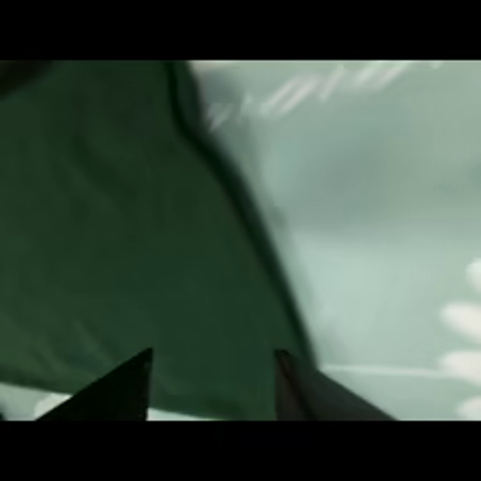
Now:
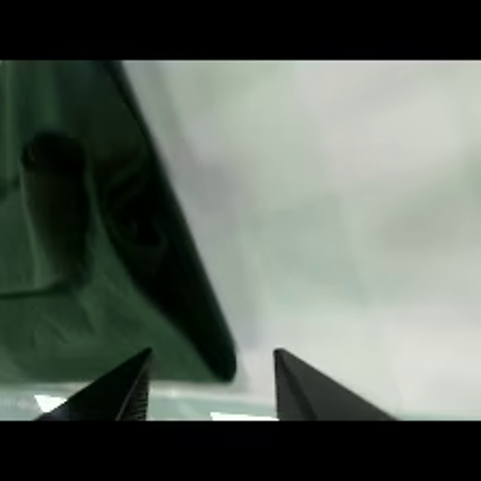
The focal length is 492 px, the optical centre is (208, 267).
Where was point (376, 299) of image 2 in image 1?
out of view
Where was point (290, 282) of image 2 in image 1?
out of view
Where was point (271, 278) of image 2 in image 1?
out of view
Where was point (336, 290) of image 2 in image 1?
out of view
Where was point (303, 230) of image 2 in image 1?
out of view
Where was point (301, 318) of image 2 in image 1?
out of view
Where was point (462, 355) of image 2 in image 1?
out of view
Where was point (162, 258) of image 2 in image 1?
out of view
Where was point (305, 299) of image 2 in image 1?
out of view
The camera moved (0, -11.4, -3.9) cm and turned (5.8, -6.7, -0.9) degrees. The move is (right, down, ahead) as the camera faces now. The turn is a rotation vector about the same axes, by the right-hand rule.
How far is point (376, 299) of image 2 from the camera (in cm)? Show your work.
Same point in image 1: out of view, so can't triangulate
Depth: about 17.3 cm
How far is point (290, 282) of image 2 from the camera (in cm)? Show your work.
Same point in image 1: out of view, so can't triangulate
Depth: about 19.6 cm
